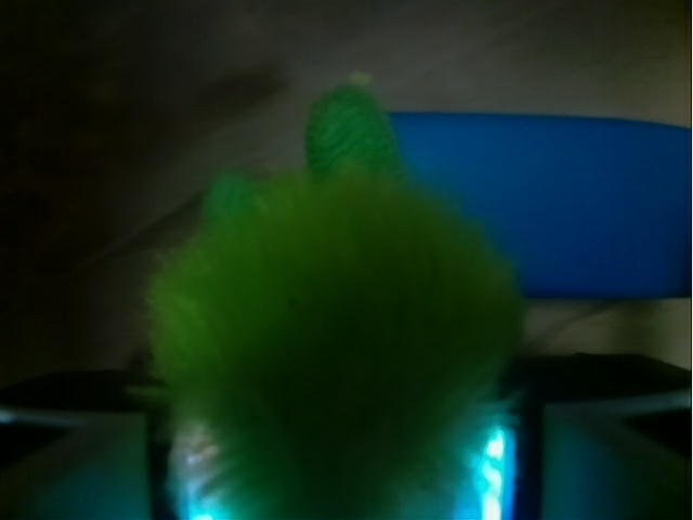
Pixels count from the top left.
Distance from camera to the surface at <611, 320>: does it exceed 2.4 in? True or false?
true
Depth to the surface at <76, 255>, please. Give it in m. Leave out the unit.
0.098
